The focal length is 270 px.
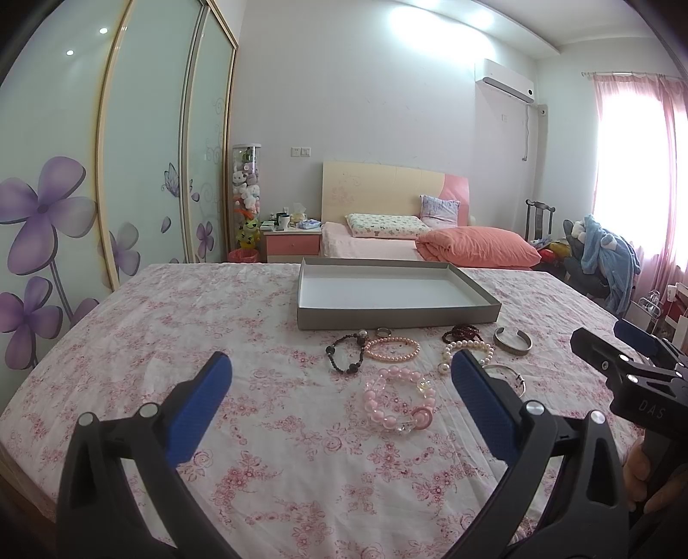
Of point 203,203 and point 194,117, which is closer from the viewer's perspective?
point 194,117

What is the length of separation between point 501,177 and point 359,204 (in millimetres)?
1750

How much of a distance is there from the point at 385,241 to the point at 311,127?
1.239 metres

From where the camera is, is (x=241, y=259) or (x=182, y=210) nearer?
(x=182, y=210)

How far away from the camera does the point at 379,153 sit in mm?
2248

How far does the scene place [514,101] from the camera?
2104 millimetres

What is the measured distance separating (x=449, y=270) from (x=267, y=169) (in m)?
2.100

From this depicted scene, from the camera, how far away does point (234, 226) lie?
83.95 inches

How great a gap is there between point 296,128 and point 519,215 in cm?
274.7

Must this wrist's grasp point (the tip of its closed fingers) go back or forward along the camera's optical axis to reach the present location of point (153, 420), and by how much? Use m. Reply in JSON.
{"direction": "back", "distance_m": 0.075}

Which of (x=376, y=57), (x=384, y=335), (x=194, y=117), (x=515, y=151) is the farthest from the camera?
(x=515, y=151)

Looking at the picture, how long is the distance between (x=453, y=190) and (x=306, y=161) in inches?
57.41

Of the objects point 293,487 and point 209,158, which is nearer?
point 293,487

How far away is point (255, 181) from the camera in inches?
79.92

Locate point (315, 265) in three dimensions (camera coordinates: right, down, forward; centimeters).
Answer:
(-5.5, -3.1, 53.5)

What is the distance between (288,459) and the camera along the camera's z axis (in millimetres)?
178

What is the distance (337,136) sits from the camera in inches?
84.18

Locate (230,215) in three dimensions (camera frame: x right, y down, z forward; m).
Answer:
(-1.052, -0.607, 2.257)

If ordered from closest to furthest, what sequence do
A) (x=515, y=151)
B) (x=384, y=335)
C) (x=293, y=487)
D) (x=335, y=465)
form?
(x=293, y=487) → (x=335, y=465) → (x=384, y=335) → (x=515, y=151)

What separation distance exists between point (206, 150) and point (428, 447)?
2086 mm

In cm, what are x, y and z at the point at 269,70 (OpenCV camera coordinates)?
(-67.1, -192.4, 178.0)

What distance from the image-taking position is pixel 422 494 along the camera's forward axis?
0.148 meters

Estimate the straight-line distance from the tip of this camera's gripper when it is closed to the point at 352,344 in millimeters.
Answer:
211

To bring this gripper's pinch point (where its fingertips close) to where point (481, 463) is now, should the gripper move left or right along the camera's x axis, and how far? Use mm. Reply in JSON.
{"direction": "right", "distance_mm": 122}

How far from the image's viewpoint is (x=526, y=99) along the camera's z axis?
6.583ft

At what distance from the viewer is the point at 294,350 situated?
0.315 m

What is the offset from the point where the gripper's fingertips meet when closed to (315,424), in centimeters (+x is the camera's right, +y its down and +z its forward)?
(-2.5, 9.7, 8.6)
